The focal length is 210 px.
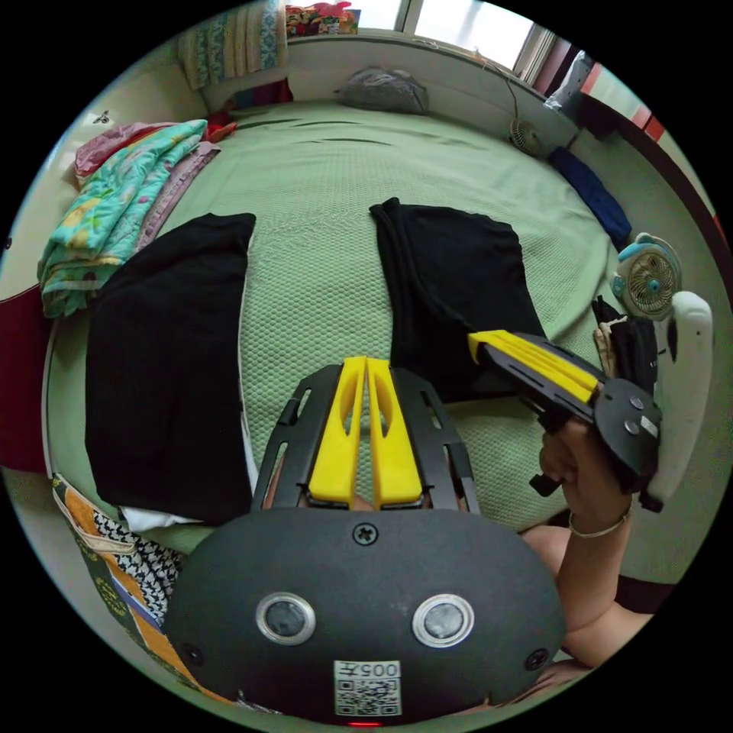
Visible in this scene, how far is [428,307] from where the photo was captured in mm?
253

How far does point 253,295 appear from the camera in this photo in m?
0.245

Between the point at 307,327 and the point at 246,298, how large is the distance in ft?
0.325

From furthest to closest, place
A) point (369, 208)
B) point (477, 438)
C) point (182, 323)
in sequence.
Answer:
point (369, 208)
point (477, 438)
point (182, 323)

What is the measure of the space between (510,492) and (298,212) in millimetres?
541

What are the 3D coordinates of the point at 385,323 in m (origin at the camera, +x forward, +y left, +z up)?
(0.258, -0.017, 0.061)

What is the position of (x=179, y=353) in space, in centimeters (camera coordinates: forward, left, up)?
(17.9, 21.0, 2.1)

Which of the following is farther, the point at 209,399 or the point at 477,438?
the point at 477,438

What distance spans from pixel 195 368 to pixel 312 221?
26.9cm

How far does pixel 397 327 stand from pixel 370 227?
0.582ft

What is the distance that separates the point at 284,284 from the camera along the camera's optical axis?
0.816 ft

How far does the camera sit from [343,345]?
244 mm

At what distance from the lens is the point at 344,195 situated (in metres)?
0.304

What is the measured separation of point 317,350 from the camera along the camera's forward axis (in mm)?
239

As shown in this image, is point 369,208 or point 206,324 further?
point 369,208

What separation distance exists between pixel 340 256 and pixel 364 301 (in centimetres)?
7.9

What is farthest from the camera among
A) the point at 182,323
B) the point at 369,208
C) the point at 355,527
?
the point at 369,208

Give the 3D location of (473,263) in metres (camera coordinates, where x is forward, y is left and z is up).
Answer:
(0.283, -0.157, 0.169)

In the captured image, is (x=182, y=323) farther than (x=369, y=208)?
No

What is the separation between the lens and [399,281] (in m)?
0.262

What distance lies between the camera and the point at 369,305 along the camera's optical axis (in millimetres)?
259

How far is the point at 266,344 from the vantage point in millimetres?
232

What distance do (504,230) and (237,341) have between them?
468mm
